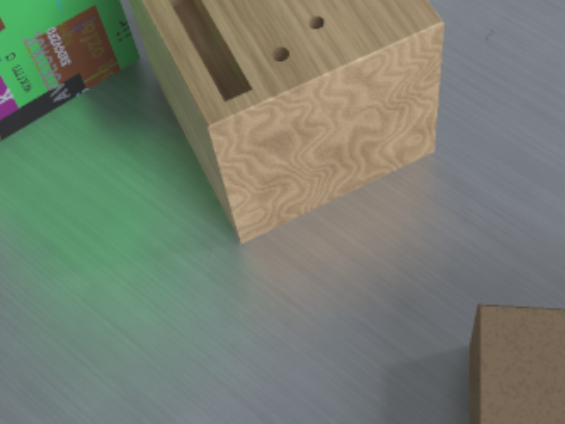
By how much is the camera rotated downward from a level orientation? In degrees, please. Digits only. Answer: 63
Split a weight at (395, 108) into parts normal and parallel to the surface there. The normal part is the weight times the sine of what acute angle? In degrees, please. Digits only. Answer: 0
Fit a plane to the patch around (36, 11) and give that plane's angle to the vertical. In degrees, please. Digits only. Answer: 0
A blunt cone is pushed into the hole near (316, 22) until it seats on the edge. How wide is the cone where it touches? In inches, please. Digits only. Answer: 0.2
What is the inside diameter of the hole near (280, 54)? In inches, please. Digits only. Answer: 0.2
